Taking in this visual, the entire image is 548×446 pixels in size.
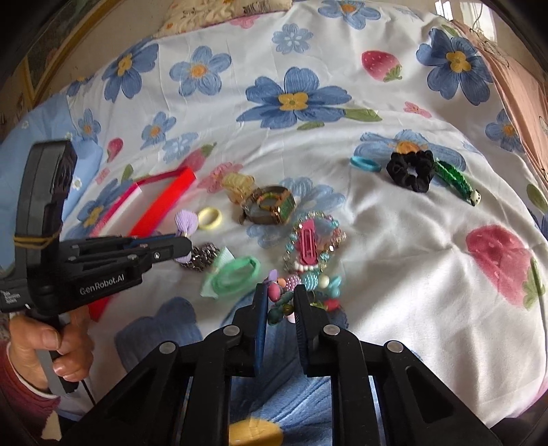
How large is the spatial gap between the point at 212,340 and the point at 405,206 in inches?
8.49

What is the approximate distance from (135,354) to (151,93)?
2.258 feet

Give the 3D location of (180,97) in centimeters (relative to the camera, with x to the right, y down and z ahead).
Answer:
(-28.8, -40.6, 47.9)

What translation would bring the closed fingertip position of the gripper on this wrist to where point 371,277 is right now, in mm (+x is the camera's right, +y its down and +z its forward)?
(72, -4, 21)

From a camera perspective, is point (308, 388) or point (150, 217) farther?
point (150, 217)

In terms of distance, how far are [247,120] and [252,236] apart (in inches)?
14.38

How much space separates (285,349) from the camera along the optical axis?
128 millimetres

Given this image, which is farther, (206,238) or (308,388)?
(206,238)

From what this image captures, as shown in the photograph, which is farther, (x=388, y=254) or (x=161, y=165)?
(x=161, y=165)

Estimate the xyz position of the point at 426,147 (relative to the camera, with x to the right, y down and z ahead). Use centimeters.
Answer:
(23.6, -14.0, 25.2)

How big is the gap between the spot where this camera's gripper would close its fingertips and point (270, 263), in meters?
0.061

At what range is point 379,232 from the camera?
0.184 metres

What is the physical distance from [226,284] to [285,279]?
0.156 feet

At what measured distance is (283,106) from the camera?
0.461 m

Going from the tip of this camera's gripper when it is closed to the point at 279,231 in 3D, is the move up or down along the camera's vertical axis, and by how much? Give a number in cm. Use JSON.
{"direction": "up", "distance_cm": 4.0}

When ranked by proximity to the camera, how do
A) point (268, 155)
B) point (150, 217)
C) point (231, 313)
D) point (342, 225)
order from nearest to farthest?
point (231, 313), point (342, 225), point (150, 217), point (268, 155)

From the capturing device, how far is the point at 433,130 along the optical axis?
0.305 meters

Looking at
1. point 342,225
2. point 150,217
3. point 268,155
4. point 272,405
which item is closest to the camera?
point 272,405

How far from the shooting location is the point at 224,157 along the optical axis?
0.361m

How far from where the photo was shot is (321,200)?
23.1 cm

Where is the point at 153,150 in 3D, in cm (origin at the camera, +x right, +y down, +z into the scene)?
(-35.5, -24.3, 49.4)

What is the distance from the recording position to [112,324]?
16.5cm

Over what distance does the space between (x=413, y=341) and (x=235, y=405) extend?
0.127 metres

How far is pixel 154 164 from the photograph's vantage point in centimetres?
47.7

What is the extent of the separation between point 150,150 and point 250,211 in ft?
1.566

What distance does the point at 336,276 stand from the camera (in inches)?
6.30

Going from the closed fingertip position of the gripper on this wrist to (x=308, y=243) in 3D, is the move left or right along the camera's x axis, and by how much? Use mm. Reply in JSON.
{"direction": "right", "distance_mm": 26}
